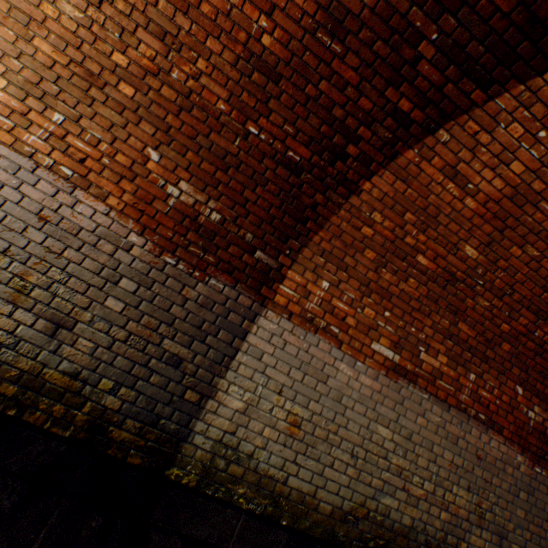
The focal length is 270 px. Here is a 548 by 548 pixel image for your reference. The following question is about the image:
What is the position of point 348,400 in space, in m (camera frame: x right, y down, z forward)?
(0.76, 1.27, 2.77)

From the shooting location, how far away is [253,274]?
265 centimetres

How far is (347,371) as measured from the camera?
2.81 meters

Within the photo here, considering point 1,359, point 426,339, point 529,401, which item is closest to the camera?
point 1,359

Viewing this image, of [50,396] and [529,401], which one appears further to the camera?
[529,401]

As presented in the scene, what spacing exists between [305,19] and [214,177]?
1513 mm

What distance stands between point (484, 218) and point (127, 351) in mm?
3743

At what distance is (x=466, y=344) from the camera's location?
3.29 meters

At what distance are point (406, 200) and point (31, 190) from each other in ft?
11.2

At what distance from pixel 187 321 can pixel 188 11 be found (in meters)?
2.66

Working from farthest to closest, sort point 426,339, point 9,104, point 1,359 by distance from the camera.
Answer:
point 426,339
point 9,104
point 1,359

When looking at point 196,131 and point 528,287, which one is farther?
point 528,287

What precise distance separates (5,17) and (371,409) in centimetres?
479

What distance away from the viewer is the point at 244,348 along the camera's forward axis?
252 centimetres

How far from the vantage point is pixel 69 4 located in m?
2.30

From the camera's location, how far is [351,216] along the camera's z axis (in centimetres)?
291

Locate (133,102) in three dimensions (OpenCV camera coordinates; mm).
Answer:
(-1267, -1544, 2465)

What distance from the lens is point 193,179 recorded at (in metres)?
2.58

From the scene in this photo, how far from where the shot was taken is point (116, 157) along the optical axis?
241 cm

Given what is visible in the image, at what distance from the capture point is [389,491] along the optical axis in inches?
108

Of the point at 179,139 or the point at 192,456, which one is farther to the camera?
the point at 179,139

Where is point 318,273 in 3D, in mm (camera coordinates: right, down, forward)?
(468, -4, 2852)

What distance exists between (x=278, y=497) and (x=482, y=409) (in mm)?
2623
